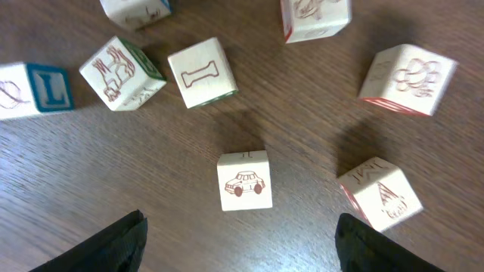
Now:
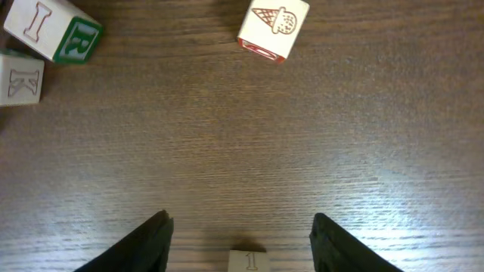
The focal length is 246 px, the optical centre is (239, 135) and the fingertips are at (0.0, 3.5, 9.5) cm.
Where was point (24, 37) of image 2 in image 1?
[179, 76]
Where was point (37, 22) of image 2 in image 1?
[200, 74]
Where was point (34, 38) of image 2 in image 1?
[187, 83]
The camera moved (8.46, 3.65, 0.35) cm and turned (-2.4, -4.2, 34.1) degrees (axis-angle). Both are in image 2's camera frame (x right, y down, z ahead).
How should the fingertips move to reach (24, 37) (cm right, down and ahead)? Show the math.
Same point in image 1: (179, 76)
Lens distortion: small
Without the rotation = (179, 76) rotated by (2.4, 4.2, -34.1) degrees = (171, 105)
Disparity in x = 171 − 24 = 147 px
Pixels from centre = 171 − 239 = -68 px
Depth = (focal length × move right − pixels from centre × move ahead) / disparity = (246 × 8.46 − (-68) × 0.35) / 147 = (2081.16 − (-23.8)) / 147 = 2104.96 / 147 = 14.3 cm
Right of the camera ≈ -12.7 cm
Down from the camera ≈ -5.8 cm
From the fingertips = (right, down, depth) − fingertips = (-12.7, -5.8, 14.3) − (0.0, 3.5, 9.5) = (-12.7, -9.3, 4.8) cm
Would the fingertips close on that exact spot? no
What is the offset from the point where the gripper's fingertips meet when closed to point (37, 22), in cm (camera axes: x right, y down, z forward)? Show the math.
Same point in image 1: (200, 74)
Lens distortion: small
Without the rotation = (200, 74) rotated by (2.4, 4.2, -34.1) degrees = (187, 92)
Disparity in x = 187 − 37 = 150 px
Pixels from centre = 187 − 239 = -52 px
Depth = (focal length × move right − pixels from centre × move ahead) / disparity = (246 × 8.46 − (-52) × 0.35) / 150 = (2081.16 − (-18.2)) / 150 = 2099.36 / 150 = 14.0 cm
Right of the camera ≈ -11.7 cm
Down from the camera ≈ -6.5 cm
From the fingertips = (right, down, depth) − fingertips = (-11.7, -6.5, 14.0) − (0.0, 3.5, 9.5) = (-11.7, -10.0, 4.5) cm
Would the fingertips close on that exact spot? no
